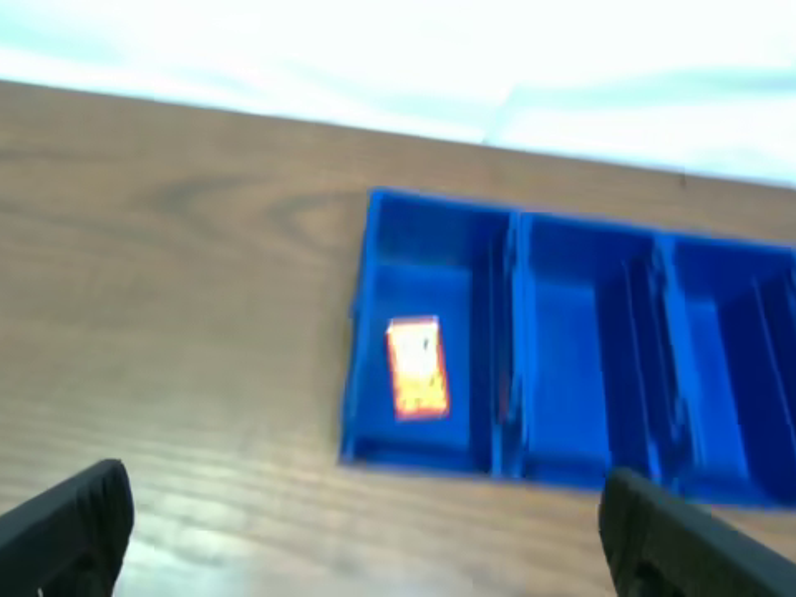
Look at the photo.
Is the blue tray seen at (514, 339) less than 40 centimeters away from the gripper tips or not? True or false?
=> True.
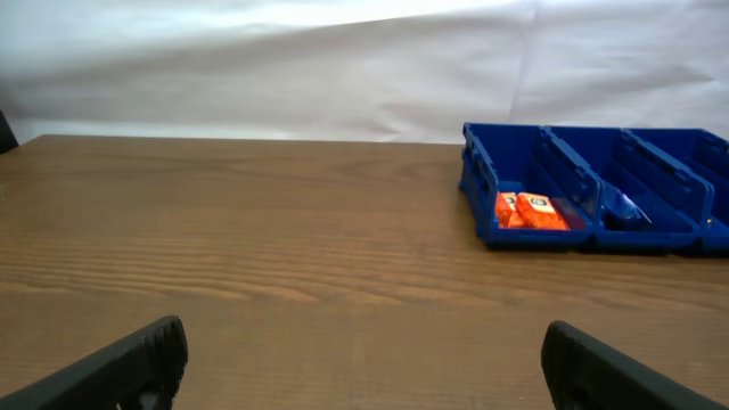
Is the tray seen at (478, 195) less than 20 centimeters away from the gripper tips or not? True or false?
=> False.
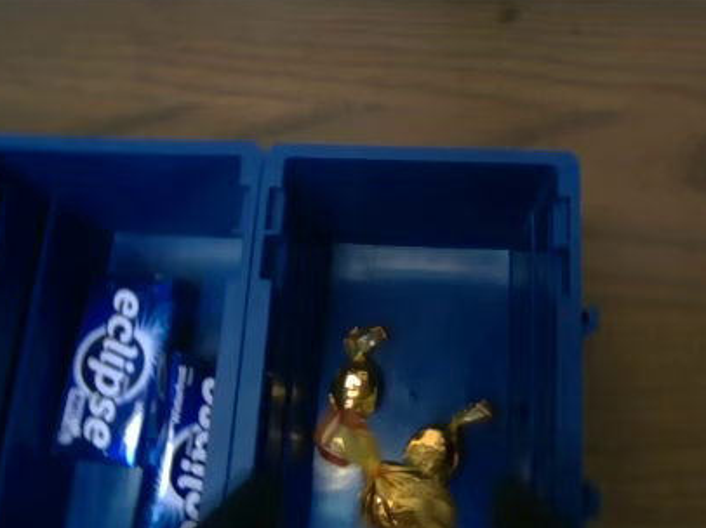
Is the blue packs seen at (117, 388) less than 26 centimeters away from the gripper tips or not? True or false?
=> True.
